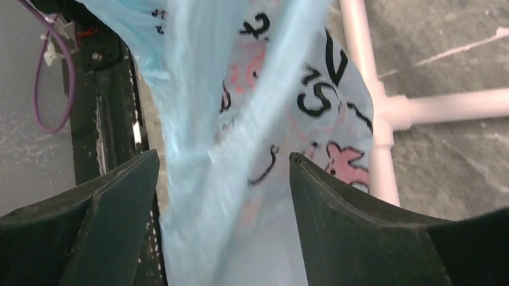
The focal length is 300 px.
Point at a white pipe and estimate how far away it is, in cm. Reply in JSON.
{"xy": [488, 104], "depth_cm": 26.3}
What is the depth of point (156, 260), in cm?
36.2
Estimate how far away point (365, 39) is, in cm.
31.1
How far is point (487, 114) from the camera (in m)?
0.266
